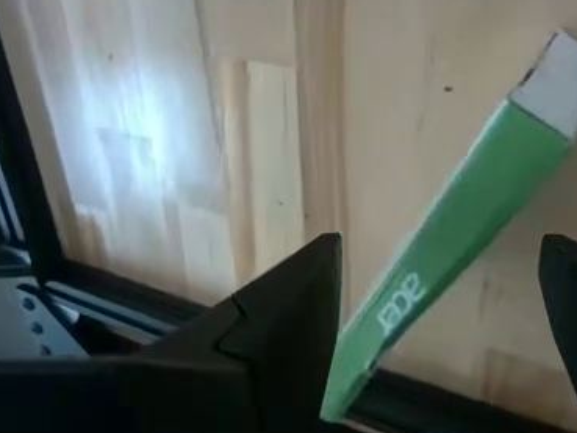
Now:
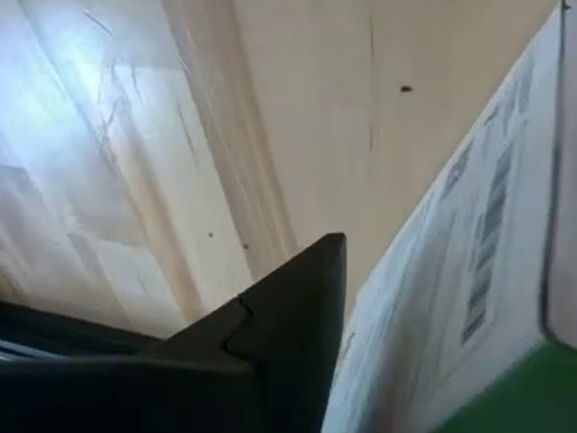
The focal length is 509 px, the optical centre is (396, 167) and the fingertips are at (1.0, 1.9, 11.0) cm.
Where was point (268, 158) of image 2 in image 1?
[341, 139]
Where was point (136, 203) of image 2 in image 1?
[229, 174]
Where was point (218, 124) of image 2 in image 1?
[310, 110]
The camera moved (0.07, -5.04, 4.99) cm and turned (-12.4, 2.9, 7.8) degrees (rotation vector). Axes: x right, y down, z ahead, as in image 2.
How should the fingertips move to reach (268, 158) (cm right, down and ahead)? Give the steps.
In image 1: (341, 139)
Lens distortion: small
Without the rotation = (341, 139) rotated by (12.4, -2.9, -7.8) degrees = (301, 35)
Shift in y = 35 - 158 = -123 px
Pixels from centre = 35 - 167 = -132 px
Depth = (focal length * move down - pixels from centre * move ahead) / shift = (509 * (-5.04) - (-132) * 4.99) / (-123) = (-2565.36 - (-658.68)) / (-123) = -1906.68 / (-123) = 15.5 cm
Right of the camera = (x - centre x) * depth / focal length = (268 - 396) * 15.5 / 509 = -3.9 cm
Down from the camera = (y - centre y) * depth / focal length = (158 - 167) * 15.5 / 509 = -0.3 cm
From the fingertips = (right, down, depth) - fingertips = (-3.9, -0.3, 15.5) - (1.0, 1.9, 11.0) = (-4.9, -2.2, 4.5) cm
Between the fingers? no
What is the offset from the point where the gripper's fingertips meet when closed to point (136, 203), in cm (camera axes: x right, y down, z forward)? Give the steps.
In image 1: (229, 174)
Lens distortion: small
Without the rotation = (229, 174) rotated by (12.4, -2.9, -7.8) degrees = (192, 87)
Shift in y = 87 - 203 = -116 px
Pixels from centre = 87 - 167 = -80 px
Depth = (focal length * move down - pixels from centre * move ahead) / shift = (509 * (-5.04) - (-80) * 4.99) / (-116) = (-2565.36 - (-399.2)) / (-116) = -2166.16 / (-116) = 18.7 cm
Right of the camera = (x - centre x) * depth / focal length = (136 - 396) * 18.7 / 509 = -9.6 cm
Down from the camera = (y - centre y) * depth / focal length = (203 - 167) * 18.7 / 509 = 1.3 cm
From the fingertips = (right, down, depth) - fingertips = (-9.6, 1.3, 18.7) - (1.0, 1.9, 11.0) = (-10.6, -0.6, 7.7) cm
Between the fingers? no
